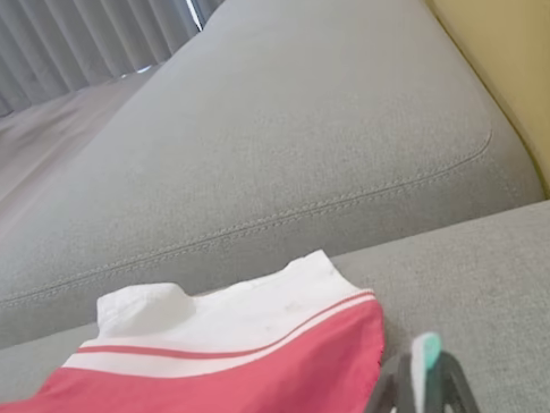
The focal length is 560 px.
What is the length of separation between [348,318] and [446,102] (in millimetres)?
387

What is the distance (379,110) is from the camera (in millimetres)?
553

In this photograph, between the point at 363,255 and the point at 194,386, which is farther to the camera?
the point at 363,255

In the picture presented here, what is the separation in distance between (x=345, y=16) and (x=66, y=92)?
10.806 ft

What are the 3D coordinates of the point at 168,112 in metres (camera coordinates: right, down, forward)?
(-0.125, -0.111, 0.785)

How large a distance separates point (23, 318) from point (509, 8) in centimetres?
50.7

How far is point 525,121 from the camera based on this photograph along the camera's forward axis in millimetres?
515

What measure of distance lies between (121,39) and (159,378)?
147.24 inches

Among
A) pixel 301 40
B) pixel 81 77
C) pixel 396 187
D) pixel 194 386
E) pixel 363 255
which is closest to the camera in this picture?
pixel 194 386

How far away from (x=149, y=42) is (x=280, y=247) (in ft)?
11.438

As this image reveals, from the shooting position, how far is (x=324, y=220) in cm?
47.9

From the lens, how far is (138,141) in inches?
28.27

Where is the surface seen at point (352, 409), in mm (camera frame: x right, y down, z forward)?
(25, 69, 184)

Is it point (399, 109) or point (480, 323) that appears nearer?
point (480, 323)

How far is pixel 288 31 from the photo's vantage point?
3.301 ft

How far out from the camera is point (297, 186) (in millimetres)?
502

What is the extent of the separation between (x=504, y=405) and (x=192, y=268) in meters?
0.371

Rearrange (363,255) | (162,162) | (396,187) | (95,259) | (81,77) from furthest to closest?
(81,77) → (162,162) → (95,259) → (396,187) → (363,255)

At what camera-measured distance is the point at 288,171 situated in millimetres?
518

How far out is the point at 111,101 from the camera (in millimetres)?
3295

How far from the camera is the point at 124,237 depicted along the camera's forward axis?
1.784ft

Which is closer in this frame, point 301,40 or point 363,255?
point 363,255

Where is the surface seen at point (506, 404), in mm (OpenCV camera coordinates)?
(74, 64, 166)
